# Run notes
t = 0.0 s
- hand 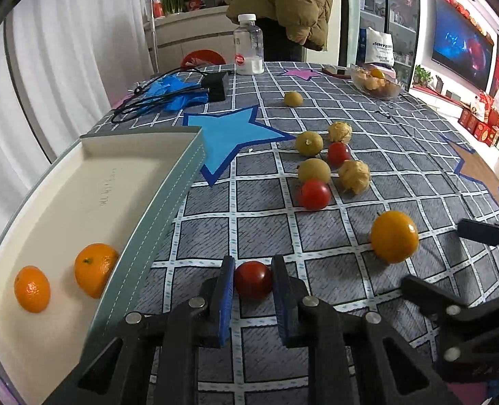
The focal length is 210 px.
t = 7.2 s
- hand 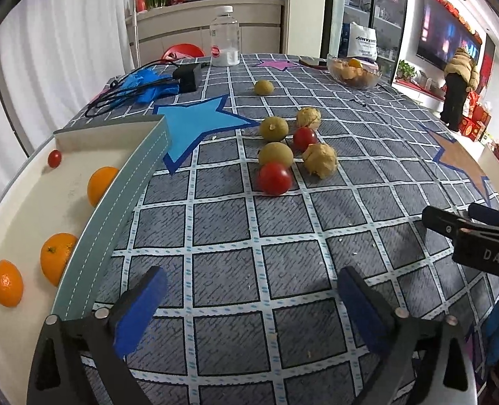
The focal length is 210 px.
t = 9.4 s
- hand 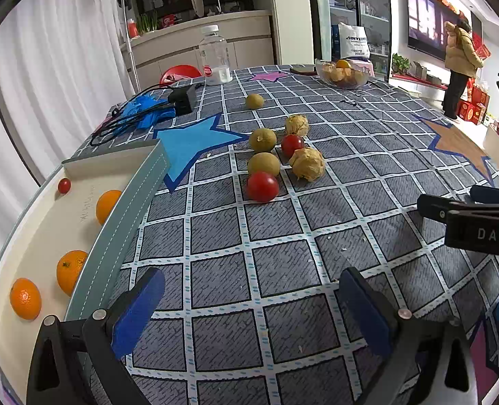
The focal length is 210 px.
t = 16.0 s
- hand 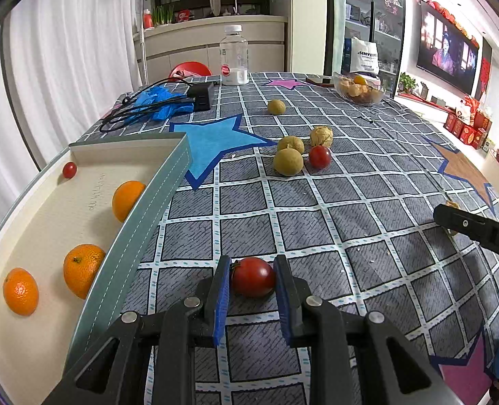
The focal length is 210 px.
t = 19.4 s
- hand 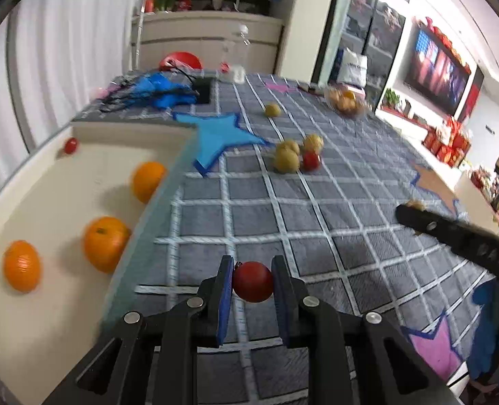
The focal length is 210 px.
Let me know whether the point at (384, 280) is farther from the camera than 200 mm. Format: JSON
{"result": false}

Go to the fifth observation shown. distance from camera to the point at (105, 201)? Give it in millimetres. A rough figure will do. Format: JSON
{"result_mm": 157}

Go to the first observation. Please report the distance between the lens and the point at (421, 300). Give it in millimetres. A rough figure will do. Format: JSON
{"result_mm": 80}

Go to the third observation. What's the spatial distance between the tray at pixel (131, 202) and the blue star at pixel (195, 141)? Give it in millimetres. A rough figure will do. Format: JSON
{"result_mm": 127}

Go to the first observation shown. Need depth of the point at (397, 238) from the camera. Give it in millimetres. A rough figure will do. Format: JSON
{"result_mm": 106}

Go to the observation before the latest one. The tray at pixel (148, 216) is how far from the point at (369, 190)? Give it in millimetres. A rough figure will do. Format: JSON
{"result_mm": 192}

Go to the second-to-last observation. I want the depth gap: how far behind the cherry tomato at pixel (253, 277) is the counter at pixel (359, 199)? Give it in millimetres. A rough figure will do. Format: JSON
{"result_mm": 65}

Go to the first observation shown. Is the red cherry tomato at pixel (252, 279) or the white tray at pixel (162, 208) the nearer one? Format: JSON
{"result": "red cherry tomato"}

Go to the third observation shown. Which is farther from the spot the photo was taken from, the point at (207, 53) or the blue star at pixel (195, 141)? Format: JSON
{"result": "point at (207, 53)"}

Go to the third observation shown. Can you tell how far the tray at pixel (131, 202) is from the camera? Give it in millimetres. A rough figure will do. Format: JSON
{"result_mm": 151}

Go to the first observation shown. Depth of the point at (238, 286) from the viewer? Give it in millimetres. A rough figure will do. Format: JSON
{"result_mm": 109}

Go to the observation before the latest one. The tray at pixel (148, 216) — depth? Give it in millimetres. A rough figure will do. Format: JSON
{"result_mm": 137}

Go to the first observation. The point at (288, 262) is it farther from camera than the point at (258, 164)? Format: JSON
{"result": false}

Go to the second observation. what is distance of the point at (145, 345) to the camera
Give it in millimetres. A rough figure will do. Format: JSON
{"result_mm": 84}

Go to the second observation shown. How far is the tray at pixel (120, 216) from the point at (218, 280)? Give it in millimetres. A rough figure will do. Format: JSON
{"result_mm": 83}

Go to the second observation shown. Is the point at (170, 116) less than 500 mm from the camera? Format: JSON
{"result": true}

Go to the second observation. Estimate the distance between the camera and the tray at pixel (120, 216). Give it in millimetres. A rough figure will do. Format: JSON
{"result_mm": 127}

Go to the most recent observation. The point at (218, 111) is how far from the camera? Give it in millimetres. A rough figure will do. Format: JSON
{"result_mm": 323}

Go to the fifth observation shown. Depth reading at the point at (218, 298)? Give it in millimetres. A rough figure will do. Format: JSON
{"result_mm": 77}

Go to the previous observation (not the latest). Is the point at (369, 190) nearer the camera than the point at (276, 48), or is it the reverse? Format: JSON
{"result": "point at (369, 190)"}

